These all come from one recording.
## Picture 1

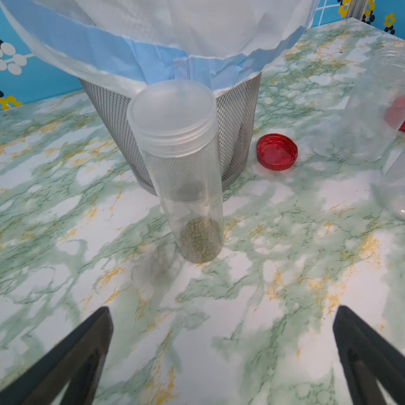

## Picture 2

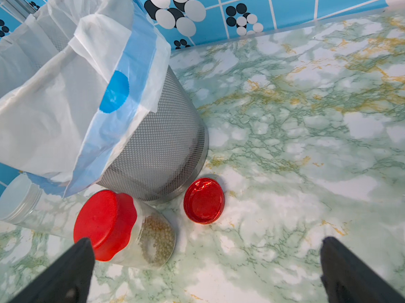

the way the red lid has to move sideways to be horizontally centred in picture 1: left.
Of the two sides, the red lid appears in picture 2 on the left.
